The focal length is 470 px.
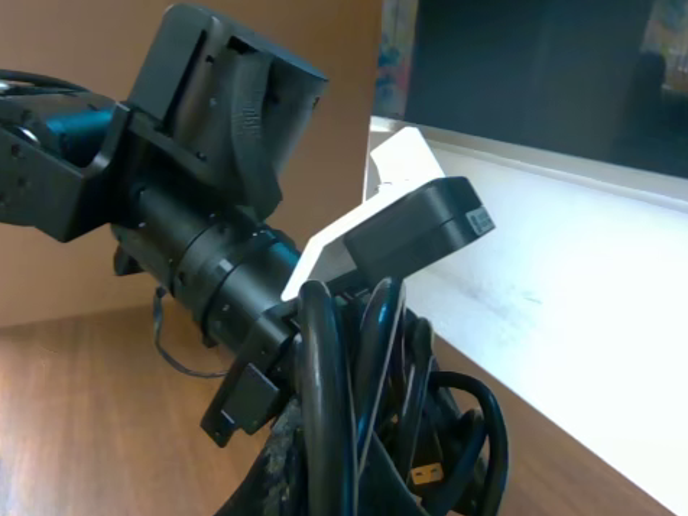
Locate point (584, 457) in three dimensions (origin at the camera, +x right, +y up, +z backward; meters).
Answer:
(0.341, -0.283, -0.672)

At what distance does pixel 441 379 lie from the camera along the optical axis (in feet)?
0.64

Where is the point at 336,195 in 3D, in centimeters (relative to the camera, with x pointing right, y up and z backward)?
(-1.9, 14.7, -110.9)

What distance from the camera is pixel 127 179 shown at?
0.697ft

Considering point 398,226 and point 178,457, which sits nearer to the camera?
point 398,226

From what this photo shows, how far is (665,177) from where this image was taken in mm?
588

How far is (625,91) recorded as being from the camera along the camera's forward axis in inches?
26.34

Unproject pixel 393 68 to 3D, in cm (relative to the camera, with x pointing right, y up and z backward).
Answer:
(11.4, 43.6, -107.8)

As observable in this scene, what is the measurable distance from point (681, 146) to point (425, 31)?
60.0 centimetres

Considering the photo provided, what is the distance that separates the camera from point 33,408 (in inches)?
26.24

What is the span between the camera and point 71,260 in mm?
875

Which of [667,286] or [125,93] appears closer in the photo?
[667,286]

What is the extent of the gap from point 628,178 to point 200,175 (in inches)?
23.89

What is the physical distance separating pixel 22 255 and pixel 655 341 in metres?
1.00

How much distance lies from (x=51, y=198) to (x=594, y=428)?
0.73 m

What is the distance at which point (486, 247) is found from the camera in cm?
82.0

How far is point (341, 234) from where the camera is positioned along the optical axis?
177 mm

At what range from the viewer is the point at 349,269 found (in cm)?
19.7

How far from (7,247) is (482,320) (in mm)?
857

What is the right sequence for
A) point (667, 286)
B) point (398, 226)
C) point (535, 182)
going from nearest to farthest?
point (398, 226), point (667, 286), point (535, 182)

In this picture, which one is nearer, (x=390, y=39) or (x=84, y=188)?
(x=84, y=188)

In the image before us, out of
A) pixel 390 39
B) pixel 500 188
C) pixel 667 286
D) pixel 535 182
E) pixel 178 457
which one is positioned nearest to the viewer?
pixel 667 286

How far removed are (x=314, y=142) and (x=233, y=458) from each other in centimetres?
67.2
